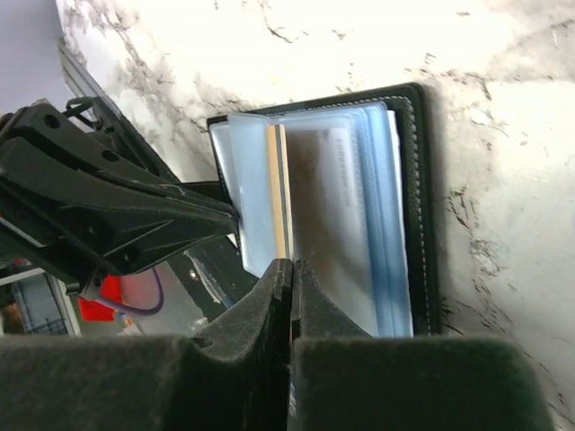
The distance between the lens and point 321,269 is 17.4cm.
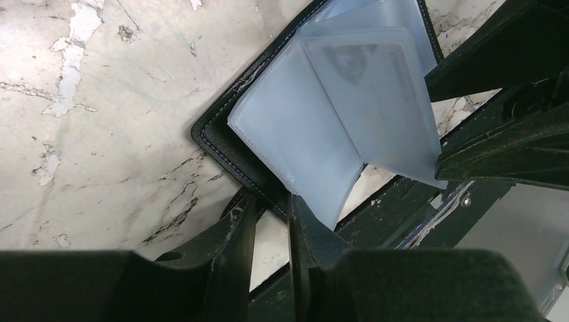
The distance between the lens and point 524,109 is 29.5cm.
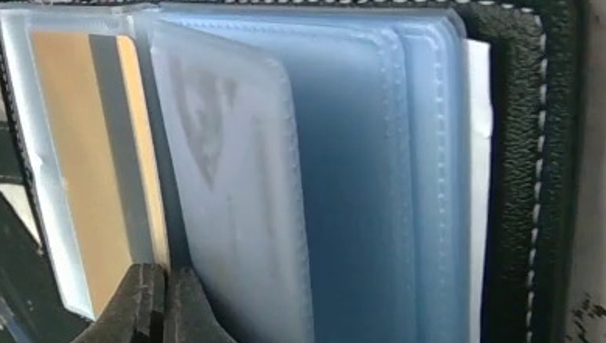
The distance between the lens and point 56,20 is 15.2cm.
